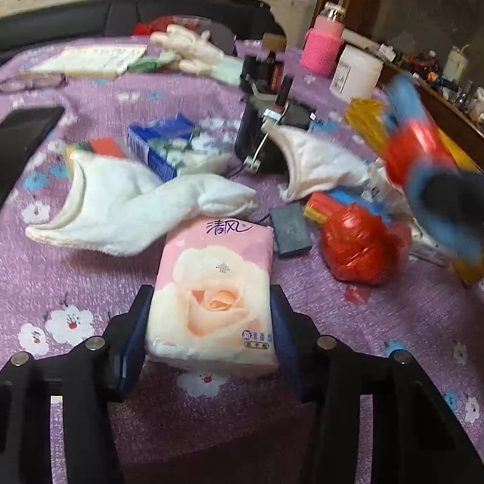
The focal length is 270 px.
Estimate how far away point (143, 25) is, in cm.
96.0
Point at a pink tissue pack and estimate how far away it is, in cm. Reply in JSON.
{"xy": [210, 322], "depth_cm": 10.1}
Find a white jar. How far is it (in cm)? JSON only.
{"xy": [357, 73], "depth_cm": 37.9}
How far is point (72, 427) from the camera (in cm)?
4.1
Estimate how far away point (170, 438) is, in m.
0.090
